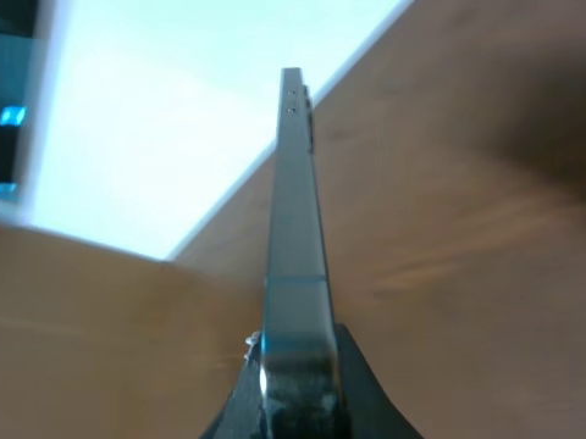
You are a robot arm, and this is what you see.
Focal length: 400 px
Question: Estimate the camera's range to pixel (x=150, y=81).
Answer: 57 cm.

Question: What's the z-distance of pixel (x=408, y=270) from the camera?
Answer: 35 cm.

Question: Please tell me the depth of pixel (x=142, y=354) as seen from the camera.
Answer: 91 cm.

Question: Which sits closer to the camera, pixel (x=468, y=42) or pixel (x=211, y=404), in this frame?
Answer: Pixel (x=468, y=42).

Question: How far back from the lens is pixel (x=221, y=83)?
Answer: 57 cm.

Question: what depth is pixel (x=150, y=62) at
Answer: 55 cm.

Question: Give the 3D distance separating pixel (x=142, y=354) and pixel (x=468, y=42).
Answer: 89 cm.

